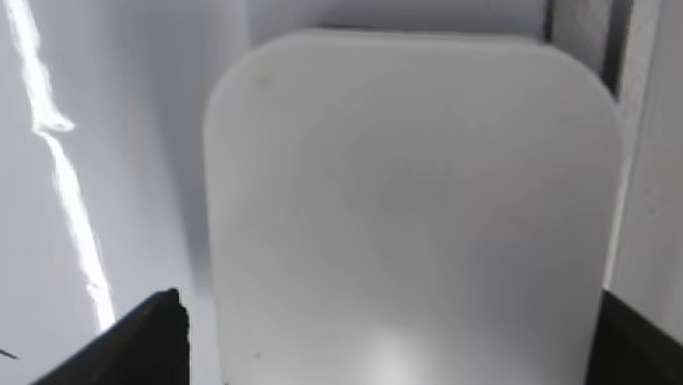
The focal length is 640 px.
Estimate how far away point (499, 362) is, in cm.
10.4
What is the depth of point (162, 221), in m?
0.140
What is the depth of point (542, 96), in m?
0.089
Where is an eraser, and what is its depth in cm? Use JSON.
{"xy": [409, 262], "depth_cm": 9.8}
